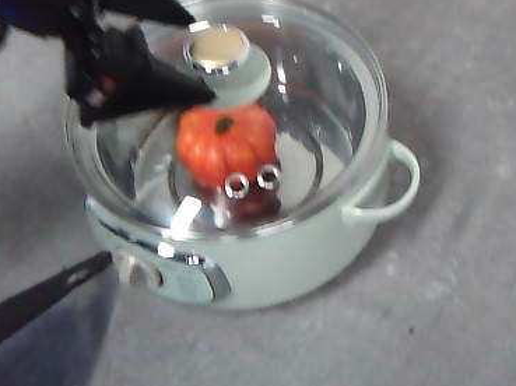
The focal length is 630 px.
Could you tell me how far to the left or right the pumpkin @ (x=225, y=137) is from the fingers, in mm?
left: 88mm

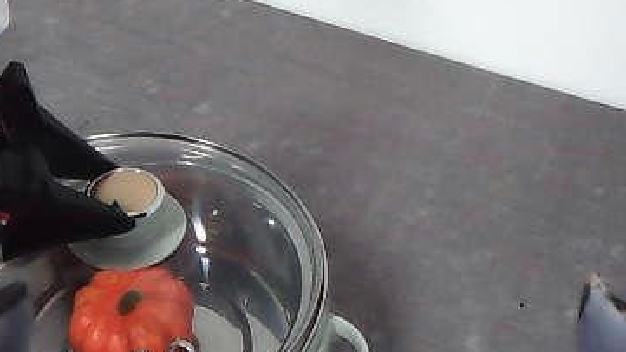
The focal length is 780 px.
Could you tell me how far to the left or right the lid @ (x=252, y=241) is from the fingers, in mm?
left: 40mm

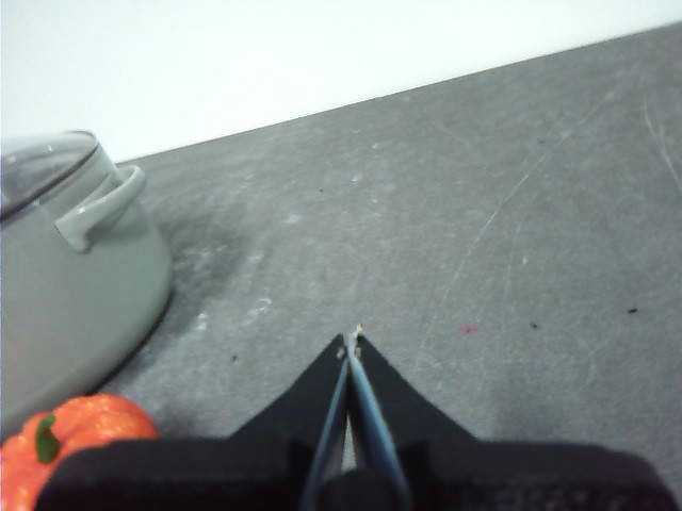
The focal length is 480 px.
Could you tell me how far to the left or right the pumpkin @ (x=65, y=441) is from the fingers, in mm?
left: 138mm

